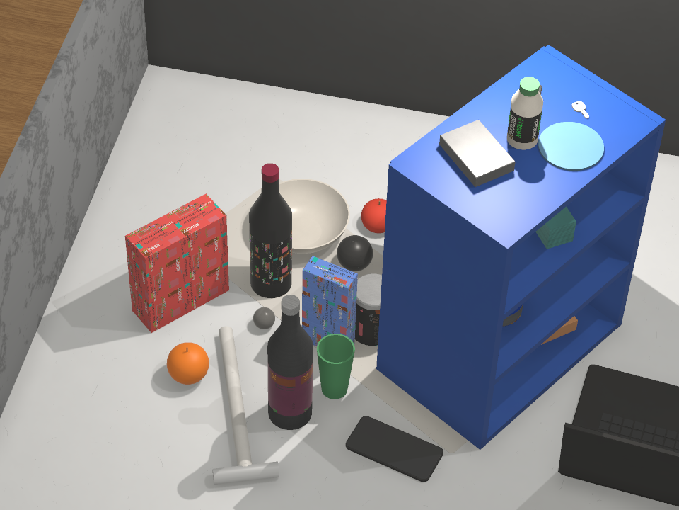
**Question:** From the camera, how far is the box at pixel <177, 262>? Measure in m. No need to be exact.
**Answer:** ~3.3 m.

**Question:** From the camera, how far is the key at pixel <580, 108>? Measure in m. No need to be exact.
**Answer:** ~3.0 m.

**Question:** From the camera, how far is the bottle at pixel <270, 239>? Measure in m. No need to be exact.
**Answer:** ~3.3 m.

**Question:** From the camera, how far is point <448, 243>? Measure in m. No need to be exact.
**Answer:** ~2.9 m.

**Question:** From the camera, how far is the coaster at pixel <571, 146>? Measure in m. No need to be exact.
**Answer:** ~3.0 m.

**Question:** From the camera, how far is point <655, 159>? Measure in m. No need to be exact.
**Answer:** ~3.1 m.

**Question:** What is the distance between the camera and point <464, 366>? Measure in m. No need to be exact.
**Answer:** ~3.1 m.

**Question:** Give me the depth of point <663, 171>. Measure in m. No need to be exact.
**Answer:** ~3.7 m.

